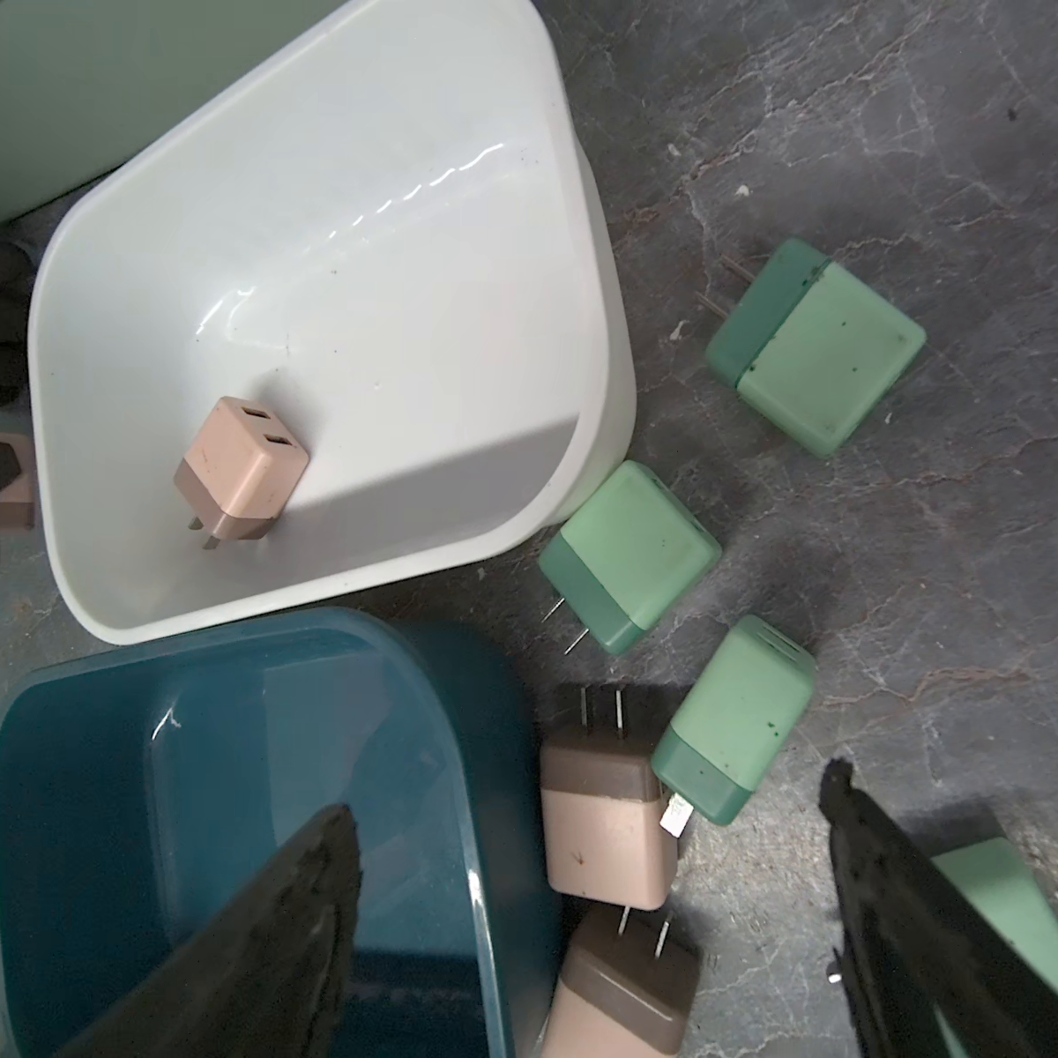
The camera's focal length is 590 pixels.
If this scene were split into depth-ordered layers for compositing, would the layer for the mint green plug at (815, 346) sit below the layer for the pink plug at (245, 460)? No.
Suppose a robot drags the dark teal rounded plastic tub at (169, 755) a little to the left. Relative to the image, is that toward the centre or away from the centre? Away from the centre.
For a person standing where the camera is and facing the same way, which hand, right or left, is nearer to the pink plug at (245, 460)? Left.
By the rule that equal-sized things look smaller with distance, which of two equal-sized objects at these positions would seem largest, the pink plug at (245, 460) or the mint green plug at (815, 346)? The mint green plug.
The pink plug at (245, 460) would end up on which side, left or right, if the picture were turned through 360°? Left.
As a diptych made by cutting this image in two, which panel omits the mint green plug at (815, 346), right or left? Left.
